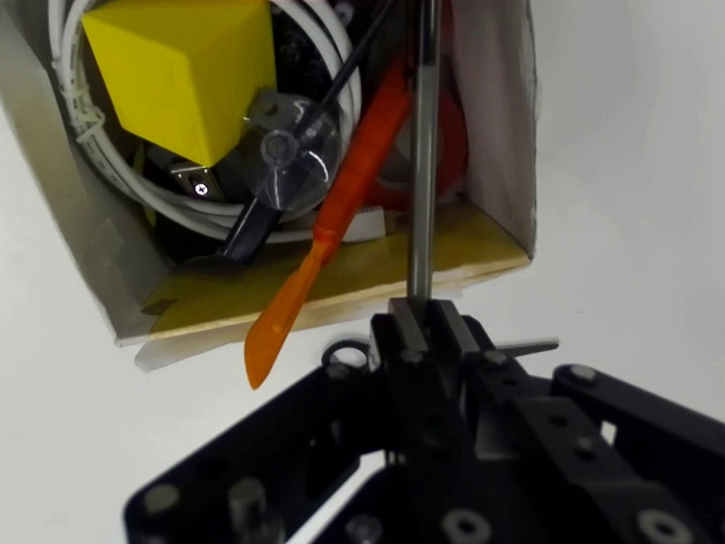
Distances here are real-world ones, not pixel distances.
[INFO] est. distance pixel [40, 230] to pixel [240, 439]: 26.1 cm
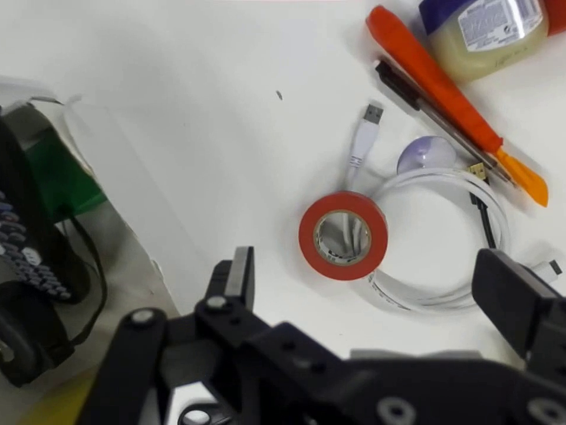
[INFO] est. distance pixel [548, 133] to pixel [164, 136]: 29.6 cm
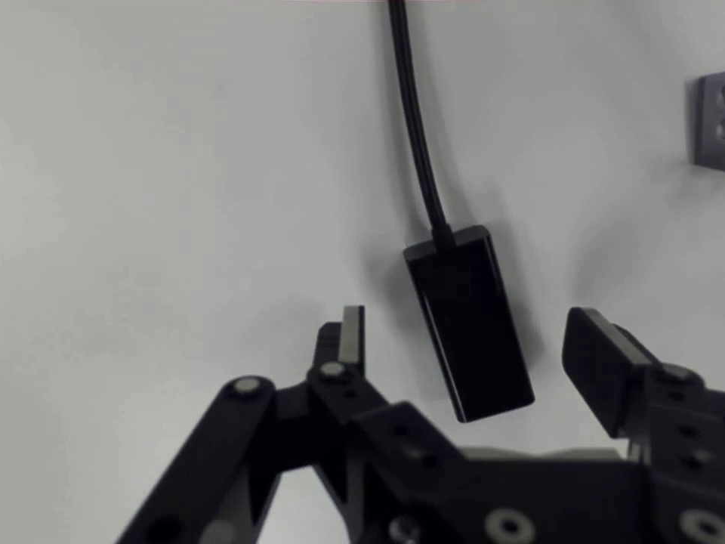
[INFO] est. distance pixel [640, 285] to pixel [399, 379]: 8.8 cm
